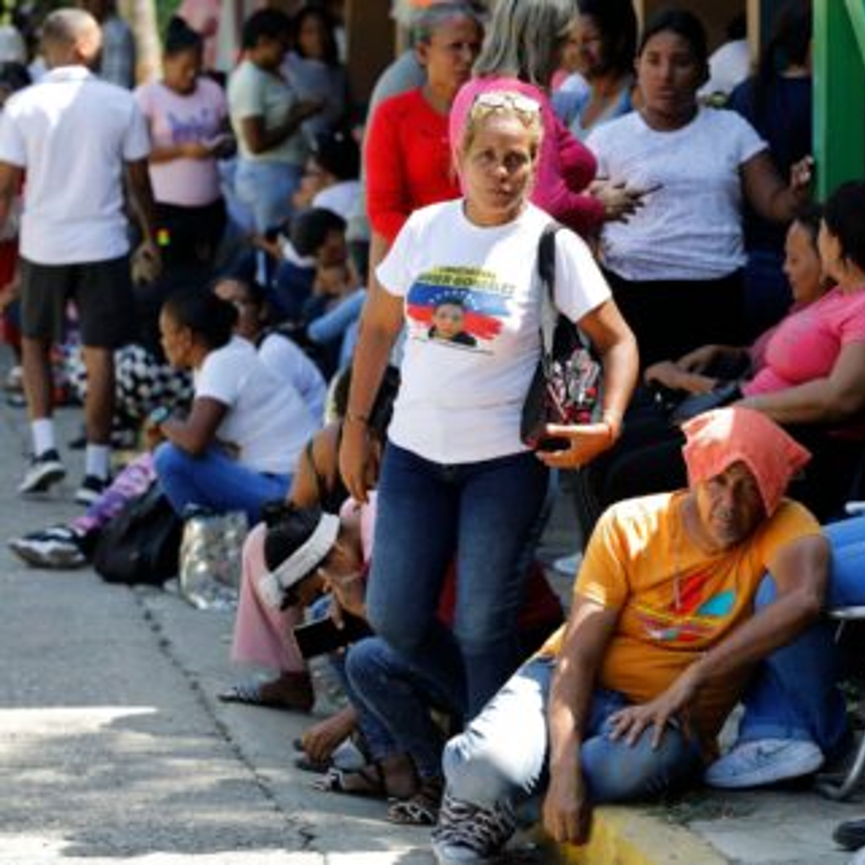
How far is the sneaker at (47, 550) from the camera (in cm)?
1103.1
